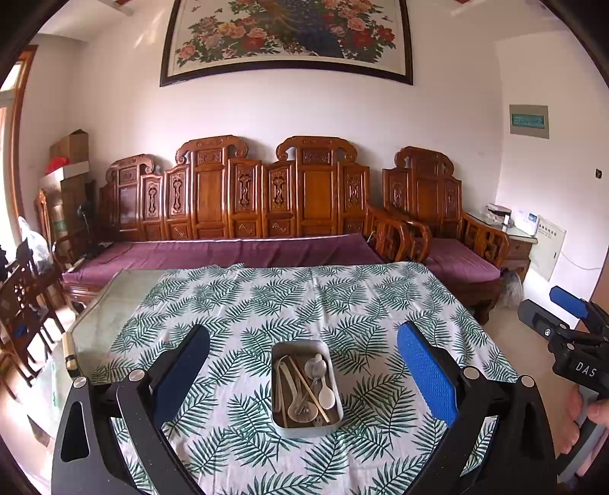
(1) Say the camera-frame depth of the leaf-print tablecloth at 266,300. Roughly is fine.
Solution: About 712 mm.
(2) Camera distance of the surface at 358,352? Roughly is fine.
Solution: About 530 mm.
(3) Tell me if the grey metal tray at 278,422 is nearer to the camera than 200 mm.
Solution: No.
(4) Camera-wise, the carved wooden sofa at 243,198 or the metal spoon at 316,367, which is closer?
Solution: The metal spoon.
